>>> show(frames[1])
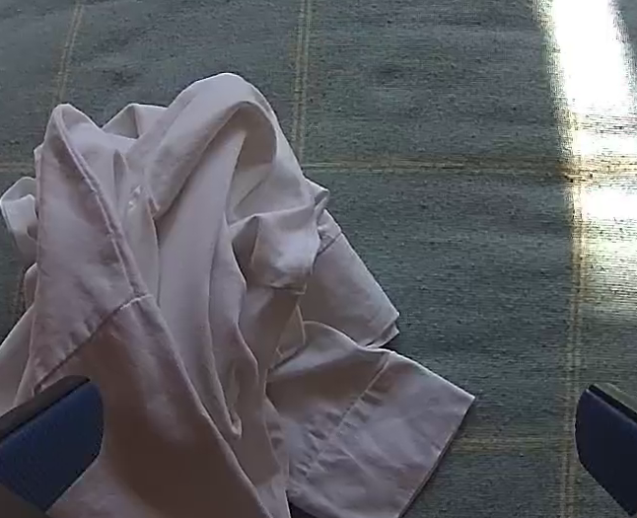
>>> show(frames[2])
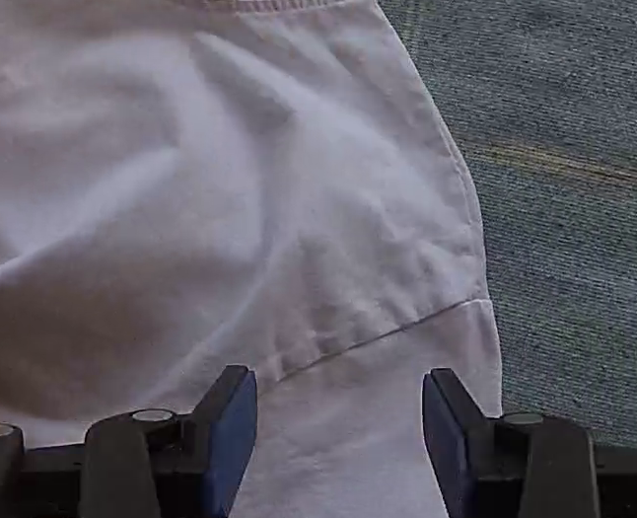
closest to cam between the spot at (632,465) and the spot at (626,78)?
In the depth comparison of the spot at (632,465) and the spot at (626,78), the closer one is the spot at (632,465).
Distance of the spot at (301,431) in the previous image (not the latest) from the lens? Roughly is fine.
In camera coordinates, the spot at (301,431) in the previous image (not the latest) has a depth of 372 millimeters.
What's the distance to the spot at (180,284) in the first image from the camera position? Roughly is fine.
The photo places the spot at (180,284) in the first image at a depth of 295 millimeters.
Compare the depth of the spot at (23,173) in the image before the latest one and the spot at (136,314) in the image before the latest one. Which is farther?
Between the spot at (23,173) in the image before the latest one and the spot at (136,314) in the image before the latest one, the object deeper in the scene is the spot at (23,173) in the image before the latest one.
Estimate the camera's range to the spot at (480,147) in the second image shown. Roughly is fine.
Looking through the camera, the spot at (480,147) in the second image shown is about 272 millimeters away.
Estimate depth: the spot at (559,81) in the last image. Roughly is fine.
The depth of the spot at (559,81) in the last image is 266 millimeters.
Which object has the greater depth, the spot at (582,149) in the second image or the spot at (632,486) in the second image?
Seen from the camera, of the spot at (582,149) in the second image and the spot at (632,486) in the second image the further one is the spot at (582,149) in the second image.
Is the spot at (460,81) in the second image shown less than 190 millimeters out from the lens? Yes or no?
No
